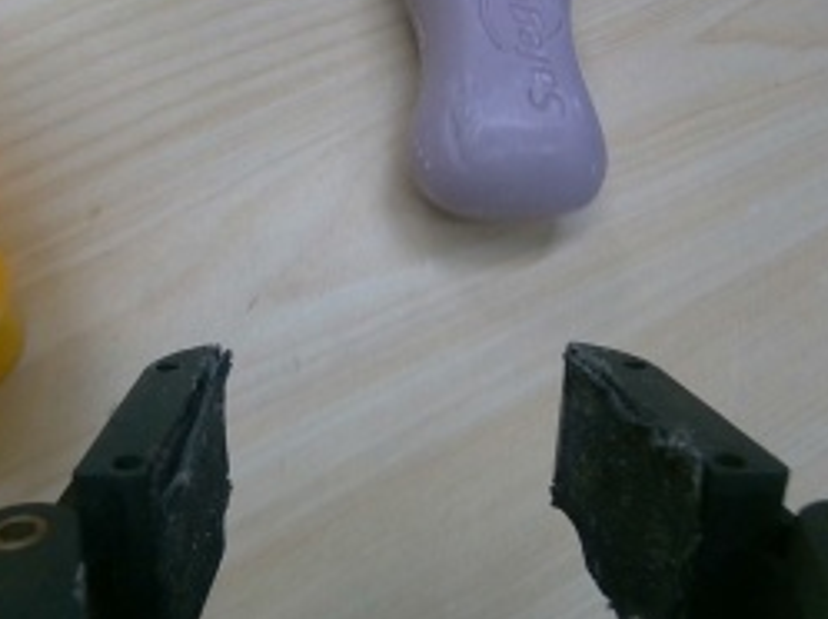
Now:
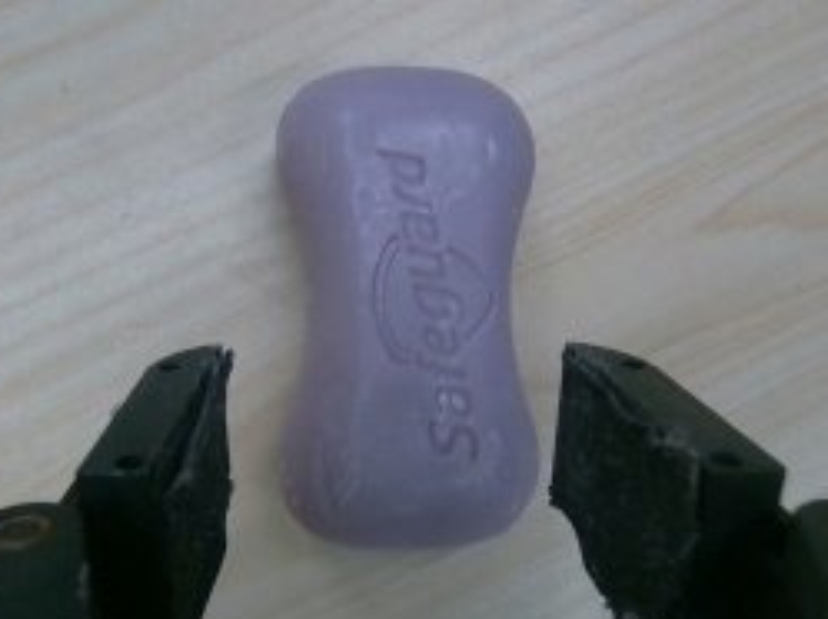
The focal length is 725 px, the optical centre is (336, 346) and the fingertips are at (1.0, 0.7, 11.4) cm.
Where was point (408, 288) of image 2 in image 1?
[504, 4]
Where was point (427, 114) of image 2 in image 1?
out of view
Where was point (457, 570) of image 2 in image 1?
[543, 276]
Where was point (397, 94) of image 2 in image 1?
out of view
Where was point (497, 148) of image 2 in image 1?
out of view
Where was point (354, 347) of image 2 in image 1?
[463, 49]
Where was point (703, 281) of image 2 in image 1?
[705, 76]
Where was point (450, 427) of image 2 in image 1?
[543, 93]
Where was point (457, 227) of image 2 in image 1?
out of view
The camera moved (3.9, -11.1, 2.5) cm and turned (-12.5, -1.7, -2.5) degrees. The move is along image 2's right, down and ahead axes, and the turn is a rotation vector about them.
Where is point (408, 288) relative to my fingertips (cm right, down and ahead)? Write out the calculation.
Match in image 1: (504, 4)
Lens distortion: small
With the camera's turn undone = (504, 4) rotated by (12.5, 1.7, 2.5) degrees = (574, -210)
Shift in y = -210 - 288 = -498 px
Pixels from centre = -210 - 346 = -556 px
Depth = (focal length * move down - pixels from centre * move ahead) / shift = (725 * (-11.1) - (-556) * 2.5) / (-498) = (-8047.5 - (-1390)) / (-498) = -6657.5 / (-498) = 13.4 cm
Right of the camera = (x - centre x) * depth / focal length = (408 - 336) * 13.4 / 725 = 1.3 cm
Down from the camera = (y - centre y) * depth / focal length = (288 - 346) * 13.4 / 725 = -1.1 cm
From the fingertips = (right, down, depth) - fingertips = (1.3, -1.1, 13.4) - (1.0, 0.7, 11.4) = (0.3, -1.8, 2.0) cm
Between the fingers? no
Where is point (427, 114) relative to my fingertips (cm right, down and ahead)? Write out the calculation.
Match in image 1: out of view, so can't triangulate
Depth by eye ~ 13.5 cm
Right of the camera = (x - centre x) * depth / focal length = (427 - 336) * 13.5 / 725 = 1.7 cm
Down from the camera = (y - centre y) * depth / focal length = (114 - 346) * 13.5 / 725 = -4.3 cm
From the fingertips = (right, down, depth) - fingertips = (1.7, -4.3, 13.5) - (1.0, 0.7, 11.4) = (0.7, -5.0, 2.1) cm
Between the fingers? no
